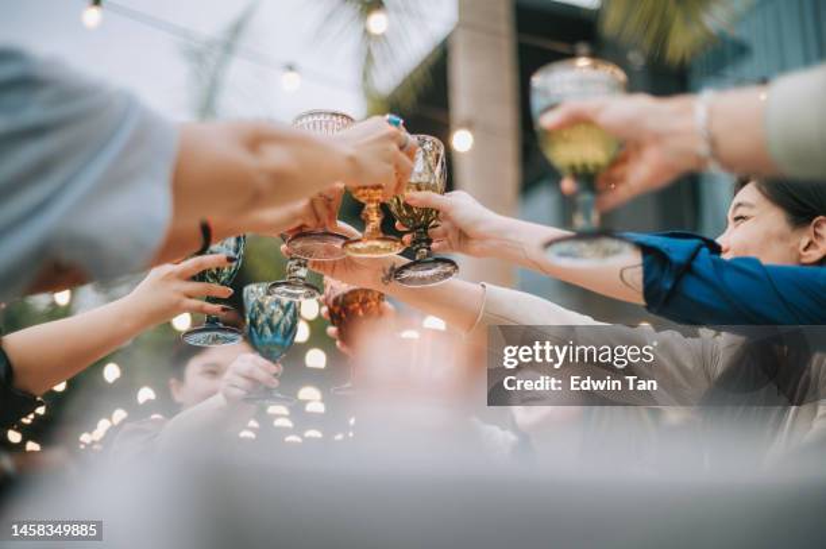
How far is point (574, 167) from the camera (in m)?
0.969
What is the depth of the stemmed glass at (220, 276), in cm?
144.8
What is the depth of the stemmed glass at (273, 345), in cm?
162.2
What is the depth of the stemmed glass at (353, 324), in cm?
165.5
